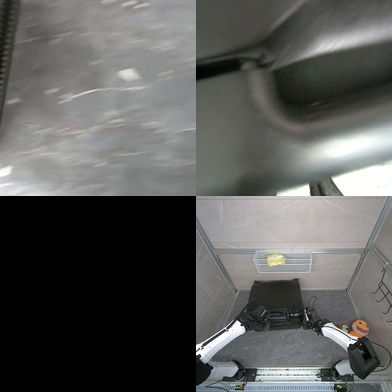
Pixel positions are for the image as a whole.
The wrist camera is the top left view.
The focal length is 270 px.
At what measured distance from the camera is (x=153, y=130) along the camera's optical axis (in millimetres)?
199

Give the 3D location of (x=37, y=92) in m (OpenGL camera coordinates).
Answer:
(-0.041, 0.004, -0.187)

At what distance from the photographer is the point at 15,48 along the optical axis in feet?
0.61

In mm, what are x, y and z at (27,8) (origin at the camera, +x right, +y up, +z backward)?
(-50, 60, -193)

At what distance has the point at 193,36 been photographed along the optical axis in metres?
0.21

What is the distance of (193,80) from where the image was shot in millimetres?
208

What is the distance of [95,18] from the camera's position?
202 mm

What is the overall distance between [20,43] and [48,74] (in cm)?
2.9

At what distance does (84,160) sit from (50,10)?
0.328 ft

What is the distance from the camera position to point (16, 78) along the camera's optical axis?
18.5 cm

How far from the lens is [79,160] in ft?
0.61

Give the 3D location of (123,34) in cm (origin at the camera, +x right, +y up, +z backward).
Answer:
(1.4, 4.1, -20.4)

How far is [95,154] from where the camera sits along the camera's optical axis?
189mm

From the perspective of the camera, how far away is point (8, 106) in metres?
0.18
